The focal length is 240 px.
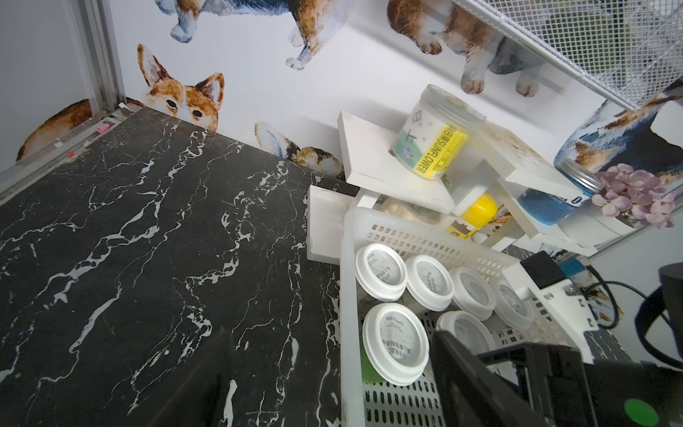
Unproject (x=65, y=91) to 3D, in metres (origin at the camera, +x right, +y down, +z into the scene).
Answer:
(-0.423, -0.173, 0.375)

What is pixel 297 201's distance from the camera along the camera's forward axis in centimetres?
43.6

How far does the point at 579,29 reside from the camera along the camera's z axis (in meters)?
0.274

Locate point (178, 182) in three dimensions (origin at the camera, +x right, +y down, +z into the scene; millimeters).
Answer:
(-238, -37, 366)

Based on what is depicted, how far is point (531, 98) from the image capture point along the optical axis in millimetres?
440

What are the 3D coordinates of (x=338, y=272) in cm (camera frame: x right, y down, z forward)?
(0.7, 9.3, 36.9)

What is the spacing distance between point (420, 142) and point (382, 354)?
9.02 inches

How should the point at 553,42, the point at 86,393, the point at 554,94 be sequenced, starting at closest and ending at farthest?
the point at 86,393
the point at 553,42
the point at 554,94

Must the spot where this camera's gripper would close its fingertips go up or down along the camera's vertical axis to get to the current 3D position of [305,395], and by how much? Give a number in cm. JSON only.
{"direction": "down", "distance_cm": 13.4}

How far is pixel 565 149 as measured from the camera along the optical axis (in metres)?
0.501

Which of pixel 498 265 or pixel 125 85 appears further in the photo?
pixel 125 85

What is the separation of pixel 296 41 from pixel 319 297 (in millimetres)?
385

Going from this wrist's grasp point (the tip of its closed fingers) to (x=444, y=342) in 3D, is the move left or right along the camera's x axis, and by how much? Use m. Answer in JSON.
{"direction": "right", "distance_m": 0.042}

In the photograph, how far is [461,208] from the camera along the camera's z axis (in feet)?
1.320

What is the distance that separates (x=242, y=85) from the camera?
0.446 metres

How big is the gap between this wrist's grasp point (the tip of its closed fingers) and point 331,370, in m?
0.220

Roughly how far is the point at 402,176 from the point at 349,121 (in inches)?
4.57

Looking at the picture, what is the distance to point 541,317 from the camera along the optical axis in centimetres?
35.2

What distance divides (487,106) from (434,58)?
0.140m

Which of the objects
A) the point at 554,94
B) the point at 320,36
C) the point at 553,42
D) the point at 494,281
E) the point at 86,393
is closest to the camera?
the point at 86,393

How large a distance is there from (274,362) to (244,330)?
0.046m

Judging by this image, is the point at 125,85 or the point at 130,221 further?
the point at 125,85

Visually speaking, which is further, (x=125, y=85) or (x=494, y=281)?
(x=125, y=85)

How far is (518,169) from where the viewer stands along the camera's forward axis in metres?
0.266

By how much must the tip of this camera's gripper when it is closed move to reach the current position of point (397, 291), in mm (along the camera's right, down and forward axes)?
(74, 40, 184)

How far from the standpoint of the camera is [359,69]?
0.420 m

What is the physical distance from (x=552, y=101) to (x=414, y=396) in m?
0.528
